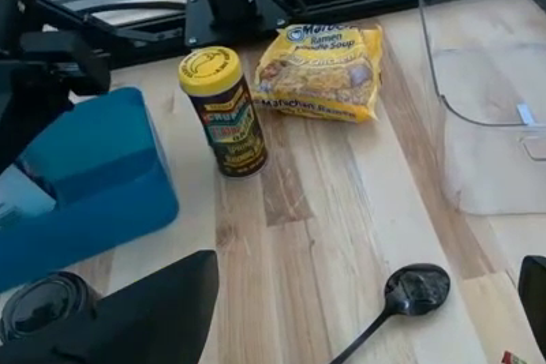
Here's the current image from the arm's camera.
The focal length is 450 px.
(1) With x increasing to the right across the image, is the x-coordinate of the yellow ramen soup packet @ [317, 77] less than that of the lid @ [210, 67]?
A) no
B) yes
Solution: A)
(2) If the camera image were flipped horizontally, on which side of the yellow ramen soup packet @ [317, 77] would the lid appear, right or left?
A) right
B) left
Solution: A)
